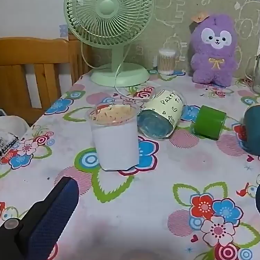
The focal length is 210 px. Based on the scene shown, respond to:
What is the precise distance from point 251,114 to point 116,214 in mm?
288

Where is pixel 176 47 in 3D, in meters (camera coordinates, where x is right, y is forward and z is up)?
(0.145, 0.641, 0.267)

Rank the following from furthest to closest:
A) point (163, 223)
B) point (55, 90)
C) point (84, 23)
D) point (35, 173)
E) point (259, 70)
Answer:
point (55, 90) > point (259, 70) > point (84, 23) > point (35, 173) > point (163, 223)

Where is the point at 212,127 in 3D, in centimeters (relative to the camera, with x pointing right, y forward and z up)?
(13.9, 34.2, 0.4)

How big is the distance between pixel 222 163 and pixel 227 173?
0.024 meters

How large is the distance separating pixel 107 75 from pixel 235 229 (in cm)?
49.5

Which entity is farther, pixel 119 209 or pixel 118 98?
pixel 118 98

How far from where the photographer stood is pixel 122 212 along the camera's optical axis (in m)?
0.246

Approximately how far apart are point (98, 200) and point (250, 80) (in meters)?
0.634

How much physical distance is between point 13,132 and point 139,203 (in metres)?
0.504

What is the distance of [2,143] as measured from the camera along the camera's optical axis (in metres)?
0.513

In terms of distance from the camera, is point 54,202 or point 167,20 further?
point 167,20

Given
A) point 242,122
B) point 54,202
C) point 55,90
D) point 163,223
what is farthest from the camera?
point 55,90

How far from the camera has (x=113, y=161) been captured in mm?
293

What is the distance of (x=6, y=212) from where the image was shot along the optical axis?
9.26 inches

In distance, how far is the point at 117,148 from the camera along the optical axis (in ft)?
0.931

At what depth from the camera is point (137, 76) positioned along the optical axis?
1.921 feet

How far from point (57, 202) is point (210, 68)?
56.4 cm

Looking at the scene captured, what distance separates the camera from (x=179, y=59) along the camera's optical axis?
66.0cm

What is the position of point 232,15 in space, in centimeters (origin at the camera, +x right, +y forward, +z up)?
(31.0, 54.4, 36.1)

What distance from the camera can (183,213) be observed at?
0.784 ft

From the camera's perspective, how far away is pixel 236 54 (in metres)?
0.607
